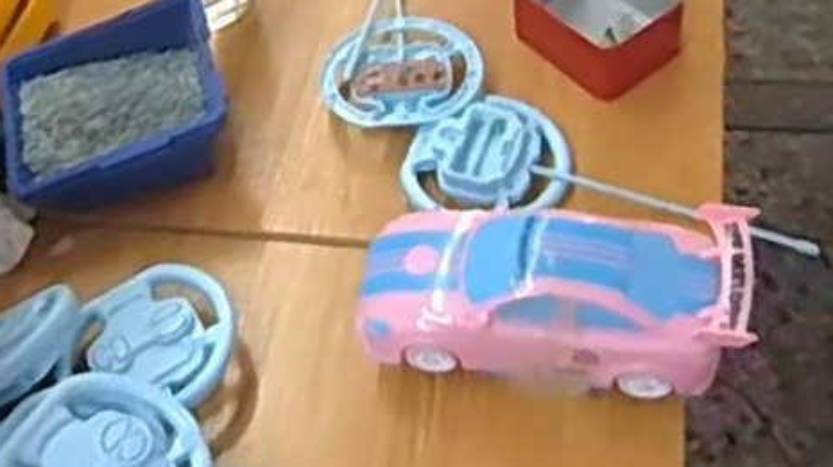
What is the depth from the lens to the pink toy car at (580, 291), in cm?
69.3
